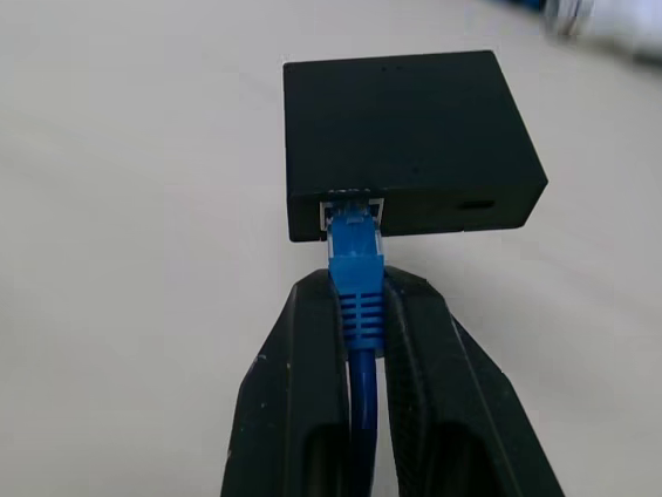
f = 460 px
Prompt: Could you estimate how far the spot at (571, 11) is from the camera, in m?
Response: Seen from the camera, the spot at (571, 11) lies at a depth of 0.331 m.

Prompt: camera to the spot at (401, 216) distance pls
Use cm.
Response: In camera coordinates, the spot at (401, 216) has a depth of 10.4 cm.

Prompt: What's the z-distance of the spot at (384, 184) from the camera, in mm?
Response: The spot at (384, 184) sits 96 mm from the camera.

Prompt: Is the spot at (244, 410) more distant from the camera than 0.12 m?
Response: No

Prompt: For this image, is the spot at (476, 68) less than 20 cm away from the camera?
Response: Yes

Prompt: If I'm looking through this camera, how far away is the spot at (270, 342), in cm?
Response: The spot at (270, 342) lies at roughly 7.2 cm from the camera.

